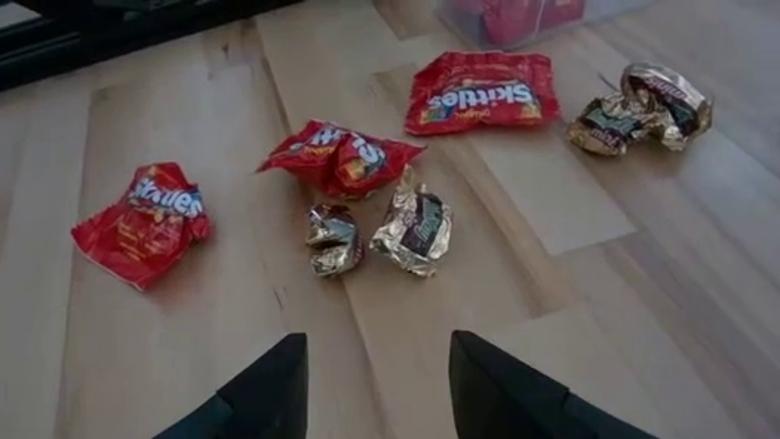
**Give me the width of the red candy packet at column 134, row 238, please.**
Looks like 65 millimeters.

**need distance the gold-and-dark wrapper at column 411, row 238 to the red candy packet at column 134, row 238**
Approximately 145 millimeters.

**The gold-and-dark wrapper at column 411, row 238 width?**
Something like 31 millimeters.

